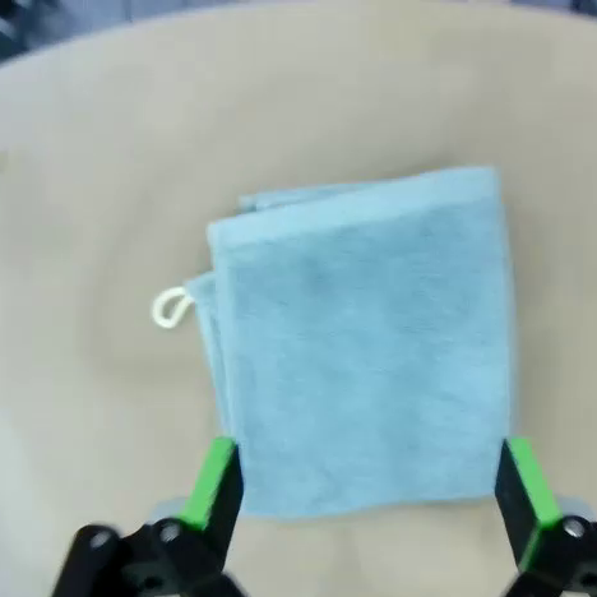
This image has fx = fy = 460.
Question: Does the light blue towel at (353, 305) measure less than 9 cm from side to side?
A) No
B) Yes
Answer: A

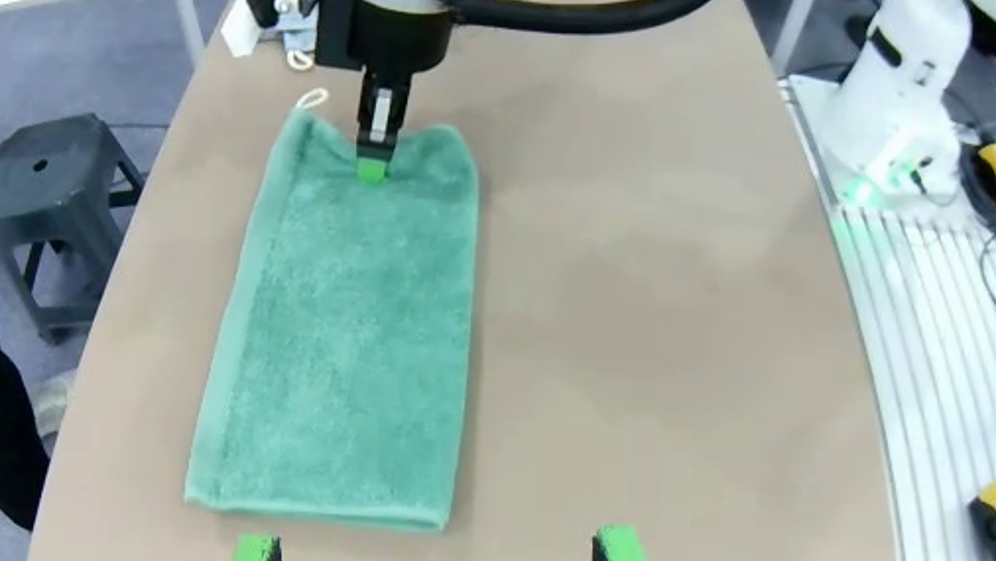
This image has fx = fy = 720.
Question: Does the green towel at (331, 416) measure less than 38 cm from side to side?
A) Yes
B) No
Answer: A

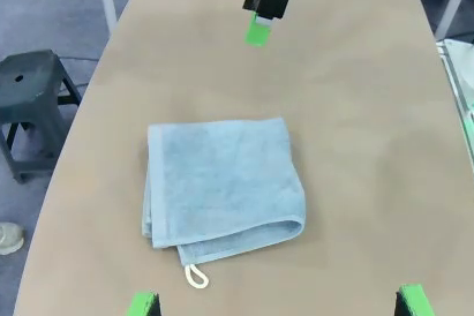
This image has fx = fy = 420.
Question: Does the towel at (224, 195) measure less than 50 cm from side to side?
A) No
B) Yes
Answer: B

